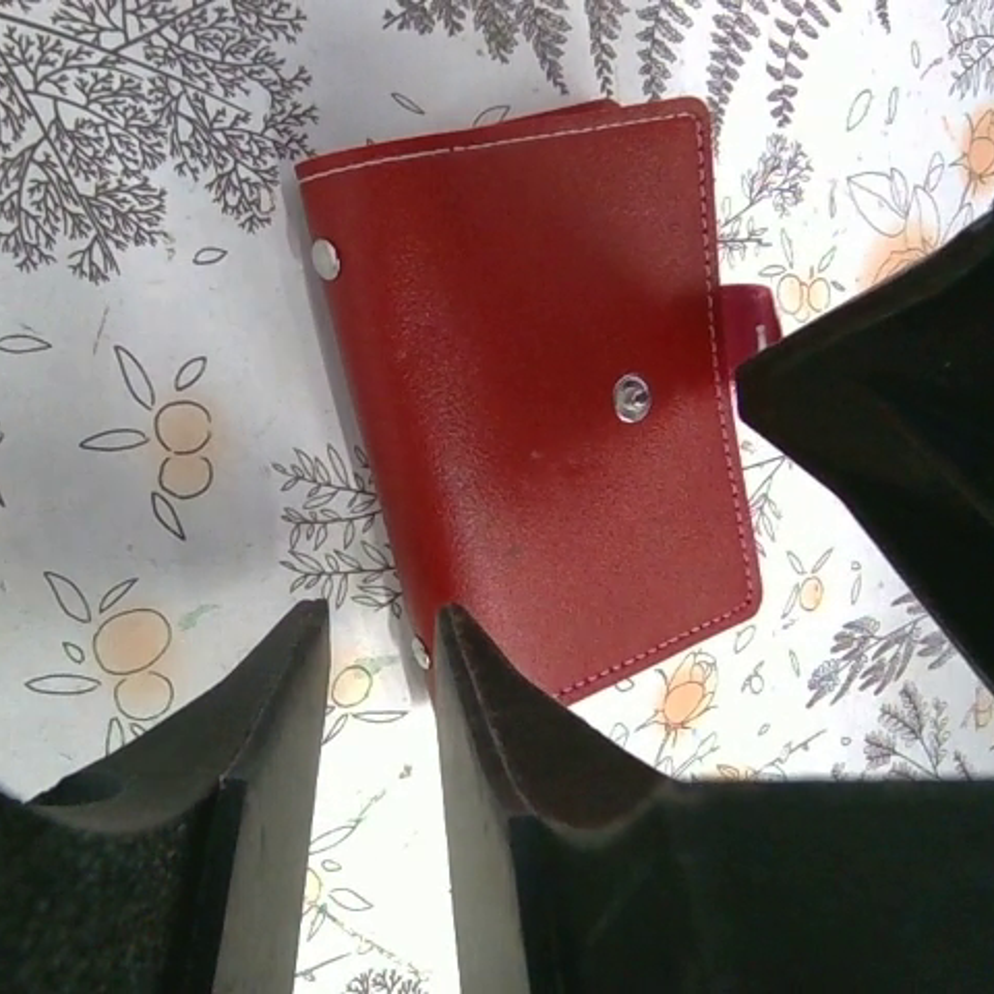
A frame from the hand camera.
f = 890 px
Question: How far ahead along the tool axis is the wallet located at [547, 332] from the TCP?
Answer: 0.043 meters

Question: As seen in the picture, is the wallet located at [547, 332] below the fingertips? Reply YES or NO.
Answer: NO

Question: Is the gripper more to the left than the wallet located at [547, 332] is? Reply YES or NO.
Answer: YES

